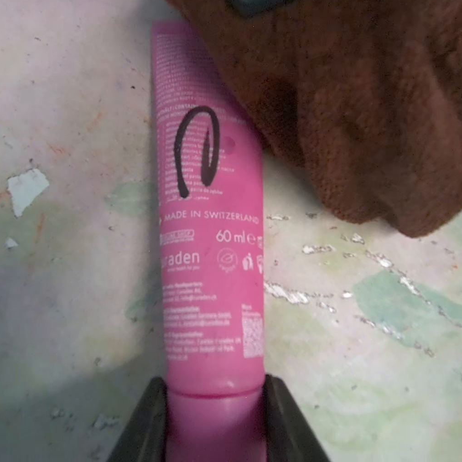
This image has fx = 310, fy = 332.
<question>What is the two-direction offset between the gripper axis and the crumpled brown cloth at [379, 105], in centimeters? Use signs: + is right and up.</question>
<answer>3.7, 7.6</answer>
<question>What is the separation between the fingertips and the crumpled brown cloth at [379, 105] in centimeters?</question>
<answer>8.5</answer>
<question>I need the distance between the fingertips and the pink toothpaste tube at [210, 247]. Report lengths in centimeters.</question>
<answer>3.9</answer>
